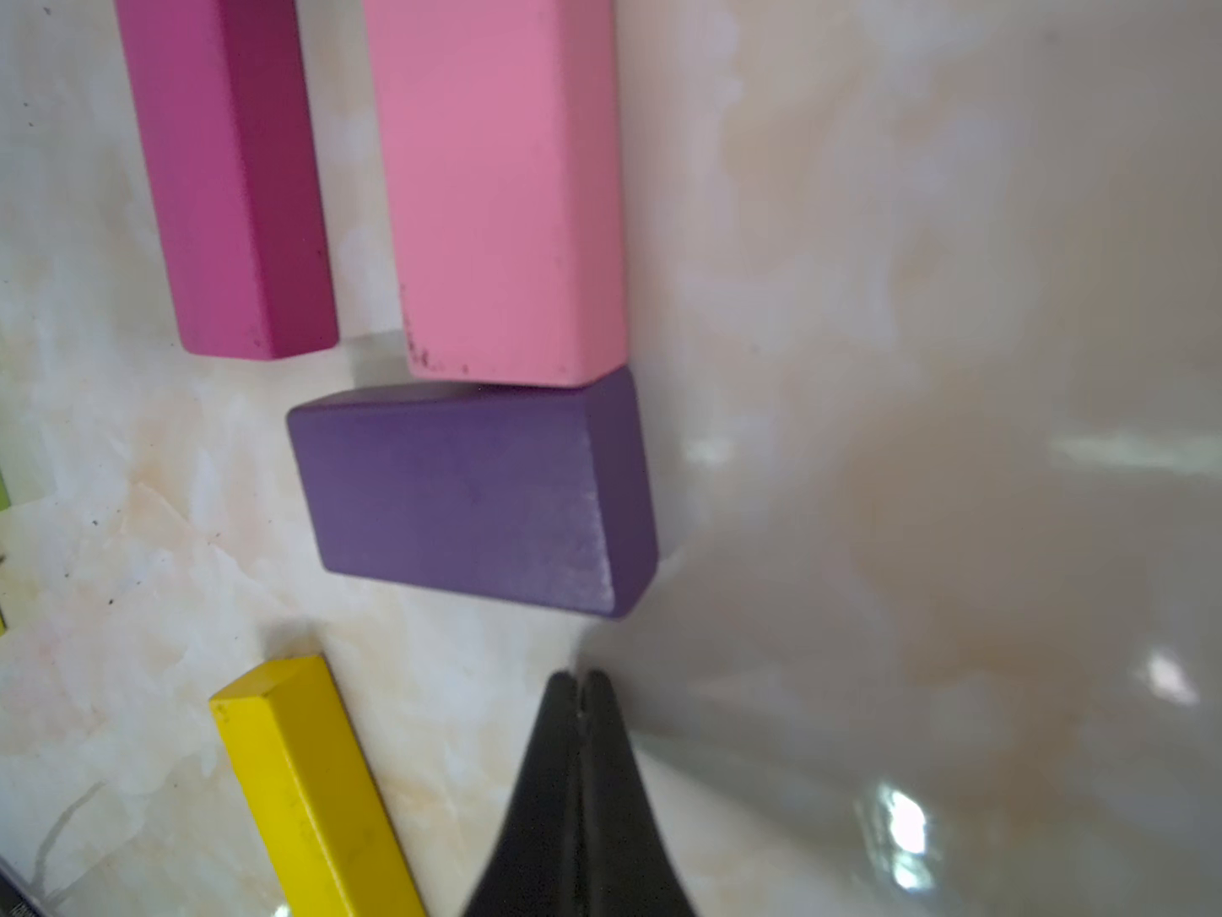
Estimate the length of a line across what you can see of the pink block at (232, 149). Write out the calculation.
Actual size ≈ 3.1 cm
Edges: (146, 164), (311, 136)
Apparent size = sqrt((311 - 146)^2 + (164 - 136)^2) = 167 px
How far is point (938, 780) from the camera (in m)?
0.07
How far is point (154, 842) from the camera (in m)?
0.22
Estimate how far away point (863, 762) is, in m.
0.08
